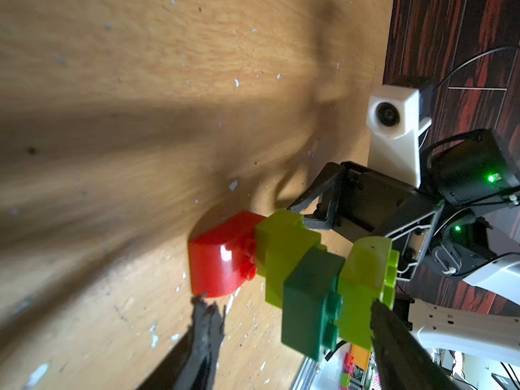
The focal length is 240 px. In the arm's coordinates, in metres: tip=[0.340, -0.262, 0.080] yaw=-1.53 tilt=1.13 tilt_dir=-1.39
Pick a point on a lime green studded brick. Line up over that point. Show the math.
Lime green studded brick: at (285, 240)
Spot straight below the gripper: (174, 266)
Error right in the picture ≈ 0.039 m
Error up in the picture ≈ 0.003 m
Picture right, in the arm's axes = (cos(yaw), sin(yaw)) = (cos(-1.53), sin(-1.53)) = (0.041, -0.999)
Picture up, in the arm's axes = (-sin(yaw), cos(yaw)) = (0.999, 0.041)
Move = error right × picture right + error up × picture up = 0.039 × (0.041, -0.999) + 0.003 × (0.999, 0.041) = (0.005, -0.039) m
Target = tip + move = (0.340, -0.262) + (0.005, -0.039) = (0.345, -0.301) m
Distance to move = √(0.005² + (-0.039)²) = 0.039 m
Lined up to begin with (within 0.02 m)? 0.039 ≥ 0.02, so no
